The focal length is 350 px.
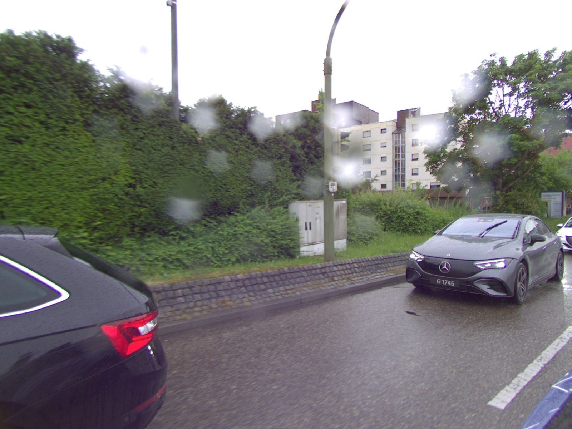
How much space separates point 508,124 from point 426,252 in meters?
15.0

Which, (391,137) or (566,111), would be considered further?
(391,137)

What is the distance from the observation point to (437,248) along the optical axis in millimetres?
6580

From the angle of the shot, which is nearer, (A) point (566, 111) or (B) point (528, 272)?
(B) point (528, 272)

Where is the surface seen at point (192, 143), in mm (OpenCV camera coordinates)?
(-1933, -1401, 7235)

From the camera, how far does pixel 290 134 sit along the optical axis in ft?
33.2

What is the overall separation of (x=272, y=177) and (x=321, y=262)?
101 inches

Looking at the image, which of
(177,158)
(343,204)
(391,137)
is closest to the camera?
(177,158)

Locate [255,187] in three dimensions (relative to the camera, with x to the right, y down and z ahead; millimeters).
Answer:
(-729, -622, 8365)

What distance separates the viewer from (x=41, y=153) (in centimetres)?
492

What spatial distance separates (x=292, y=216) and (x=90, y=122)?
179 inches

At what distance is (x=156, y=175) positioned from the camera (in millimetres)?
6303

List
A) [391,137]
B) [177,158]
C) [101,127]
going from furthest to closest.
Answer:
[391,137], [177,158], [101,127]

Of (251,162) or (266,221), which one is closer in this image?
(266,221)

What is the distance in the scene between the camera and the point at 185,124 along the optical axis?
6954 mm

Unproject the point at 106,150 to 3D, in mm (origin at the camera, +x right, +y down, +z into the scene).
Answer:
(-2931, -1003, 5720)

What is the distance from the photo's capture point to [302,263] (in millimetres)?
7158

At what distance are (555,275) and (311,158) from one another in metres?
6.52

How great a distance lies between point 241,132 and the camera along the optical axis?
8659mm

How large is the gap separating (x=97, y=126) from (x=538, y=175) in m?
24.7

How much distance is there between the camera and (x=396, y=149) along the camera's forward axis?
69445 millimetres

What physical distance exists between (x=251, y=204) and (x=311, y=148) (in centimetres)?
345

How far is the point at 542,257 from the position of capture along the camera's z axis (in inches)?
271
